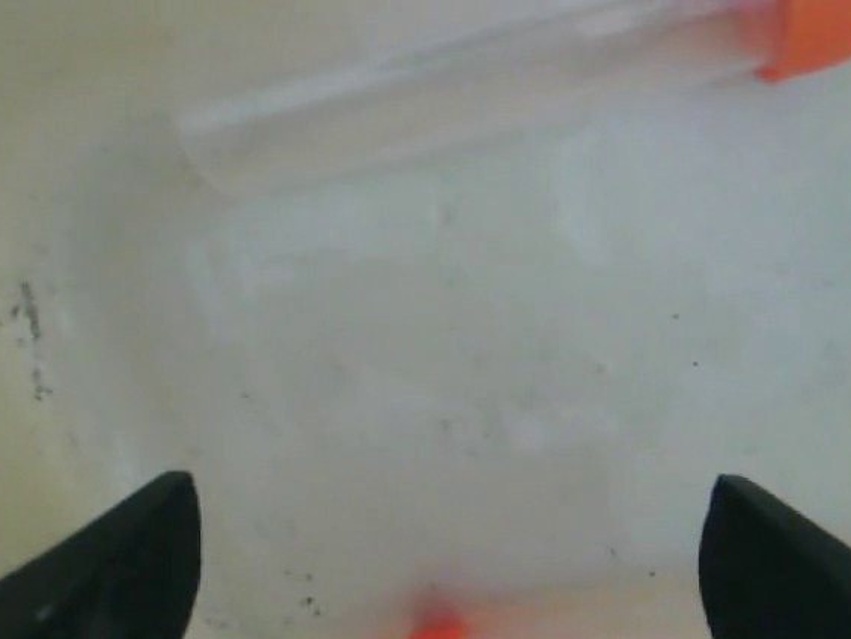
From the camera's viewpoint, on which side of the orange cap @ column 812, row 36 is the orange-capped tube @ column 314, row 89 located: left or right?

left

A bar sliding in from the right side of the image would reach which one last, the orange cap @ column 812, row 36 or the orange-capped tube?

the orange-capped tube

